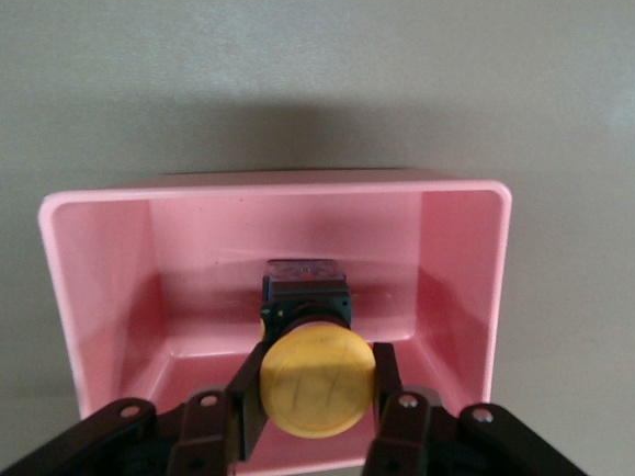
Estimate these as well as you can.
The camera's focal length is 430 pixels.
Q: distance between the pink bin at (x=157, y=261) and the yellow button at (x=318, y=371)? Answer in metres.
0.106
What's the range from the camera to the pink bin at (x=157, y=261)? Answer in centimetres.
19.5
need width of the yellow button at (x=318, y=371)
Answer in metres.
0.035
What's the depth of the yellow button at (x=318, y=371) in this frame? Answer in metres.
0.131
